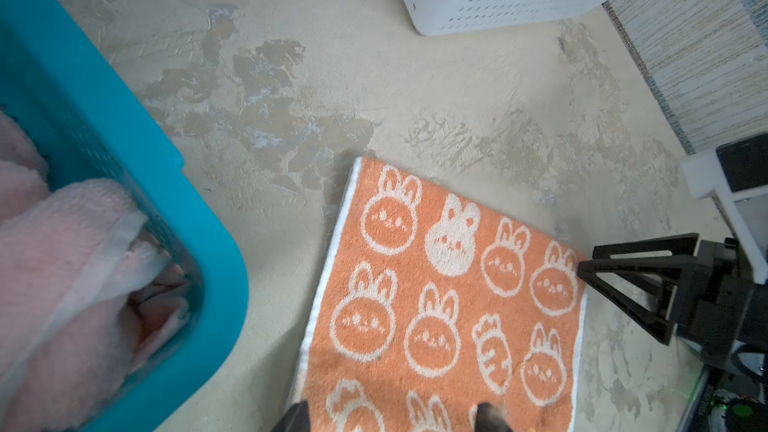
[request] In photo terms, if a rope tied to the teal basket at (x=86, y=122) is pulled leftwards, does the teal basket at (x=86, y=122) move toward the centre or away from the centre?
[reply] Away from the centre
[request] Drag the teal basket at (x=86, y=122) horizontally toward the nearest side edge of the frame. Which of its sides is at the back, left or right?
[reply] Right
